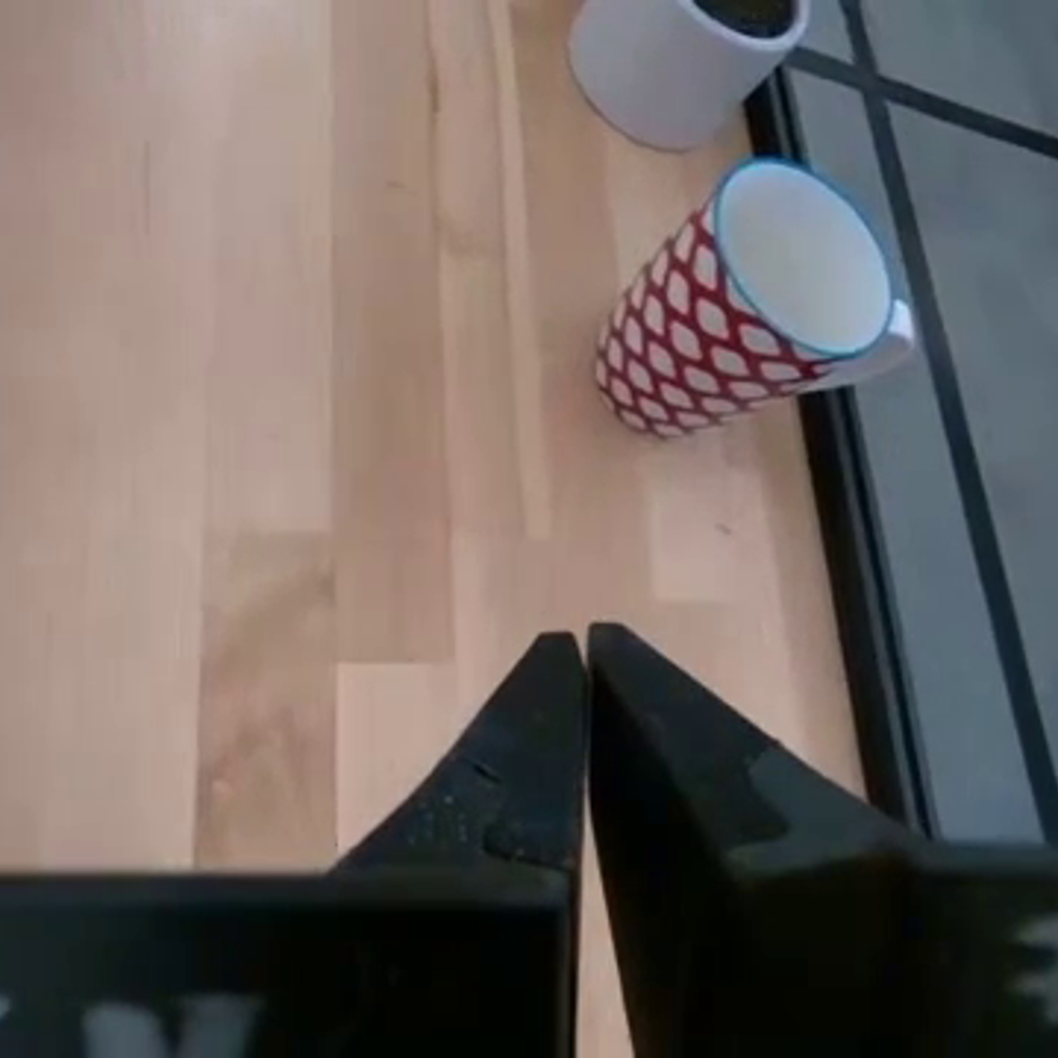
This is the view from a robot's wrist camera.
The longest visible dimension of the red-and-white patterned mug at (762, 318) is 11 centimeters.
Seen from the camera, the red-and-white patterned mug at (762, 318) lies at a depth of 33 centimeters.
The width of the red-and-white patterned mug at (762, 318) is 8 centimeters.
